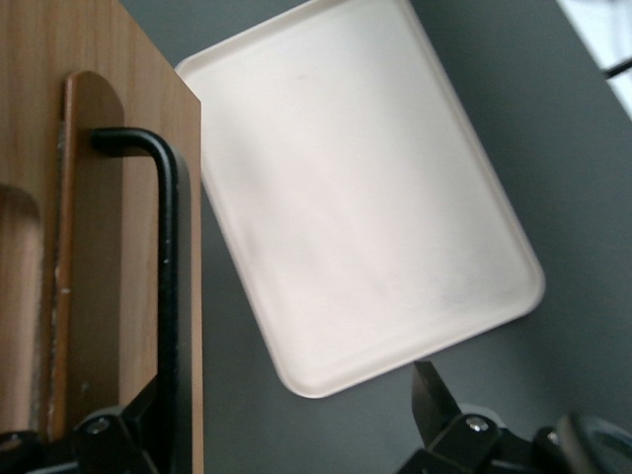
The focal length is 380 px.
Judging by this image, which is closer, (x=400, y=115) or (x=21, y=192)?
(x=21, y=192)

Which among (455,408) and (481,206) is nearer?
(455,408)

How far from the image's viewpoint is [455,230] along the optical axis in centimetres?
38.5

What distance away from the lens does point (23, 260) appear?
125 mm

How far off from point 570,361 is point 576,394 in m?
0.031

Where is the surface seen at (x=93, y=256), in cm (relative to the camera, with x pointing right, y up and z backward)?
(-8.3, -0.7, -13.8)

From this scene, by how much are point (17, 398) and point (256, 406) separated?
28.9cm

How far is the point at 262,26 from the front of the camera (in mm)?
421

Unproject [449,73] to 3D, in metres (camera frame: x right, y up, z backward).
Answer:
(0.138, 0.175, -0.403)

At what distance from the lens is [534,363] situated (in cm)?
36.7

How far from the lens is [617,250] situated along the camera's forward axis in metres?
0.372

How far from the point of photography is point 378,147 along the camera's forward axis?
0.400 m

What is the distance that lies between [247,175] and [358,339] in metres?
0.206

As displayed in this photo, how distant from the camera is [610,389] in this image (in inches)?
14.15

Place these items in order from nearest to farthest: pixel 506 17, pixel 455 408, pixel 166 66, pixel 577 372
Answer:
pixel 455 408, pixel 166 66, pixel 577 372, pixel 506 17

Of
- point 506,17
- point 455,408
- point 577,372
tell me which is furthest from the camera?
point 506,17

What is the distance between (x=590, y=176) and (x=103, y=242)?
0.433m

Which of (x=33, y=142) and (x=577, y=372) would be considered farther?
(x=577, y=372)

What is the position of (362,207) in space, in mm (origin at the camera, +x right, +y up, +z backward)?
(44, 31, -394)

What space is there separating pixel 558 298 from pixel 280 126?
332 millimetres

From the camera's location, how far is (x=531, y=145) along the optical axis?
389mm

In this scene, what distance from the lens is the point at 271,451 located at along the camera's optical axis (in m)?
0.377

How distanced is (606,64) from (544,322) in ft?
0.907
